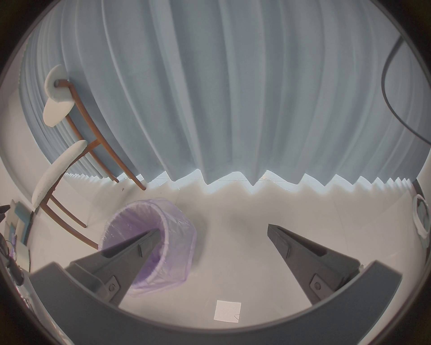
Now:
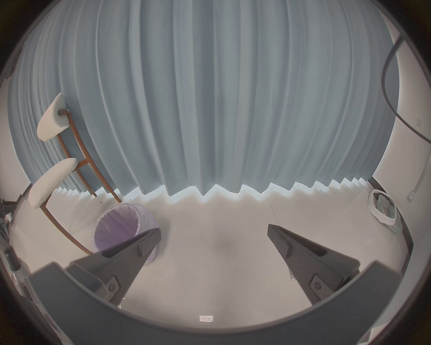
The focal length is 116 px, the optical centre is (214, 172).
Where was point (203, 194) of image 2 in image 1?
[252, 183]
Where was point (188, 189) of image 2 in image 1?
[232, 175]
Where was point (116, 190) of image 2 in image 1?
[138, 176]
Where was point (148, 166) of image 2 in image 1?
[178, 145]
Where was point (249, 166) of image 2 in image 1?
[319, 149]
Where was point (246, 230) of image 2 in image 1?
[309, 236]
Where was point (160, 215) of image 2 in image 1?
[194, 209]
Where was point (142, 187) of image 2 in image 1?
[170, 172]
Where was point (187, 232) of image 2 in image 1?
[232, 237]
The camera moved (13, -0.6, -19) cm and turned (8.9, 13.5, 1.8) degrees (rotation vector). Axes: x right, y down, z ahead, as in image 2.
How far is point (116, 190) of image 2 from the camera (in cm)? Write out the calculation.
In image 1: (138, 176)
Lens distortion: too large to triangulate
Depth ≈ 71.6 cm
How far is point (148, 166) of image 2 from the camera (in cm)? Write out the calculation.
In image 1: (178, 145)
Lens distortion: too large to triangulate
Depth ≈ 67.2 cm
